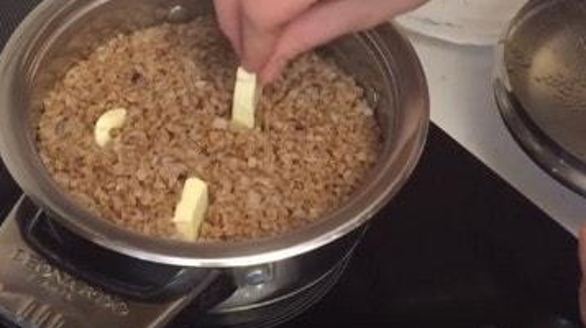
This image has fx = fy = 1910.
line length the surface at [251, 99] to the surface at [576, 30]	20.7 centimeters
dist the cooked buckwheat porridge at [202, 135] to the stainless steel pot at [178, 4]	8.7 centimeters
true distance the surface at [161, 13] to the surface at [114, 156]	10.4 centimeters
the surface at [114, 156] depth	102.8 centimeters
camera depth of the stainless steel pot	109.2 centimeters
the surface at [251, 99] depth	103.4 centimeters
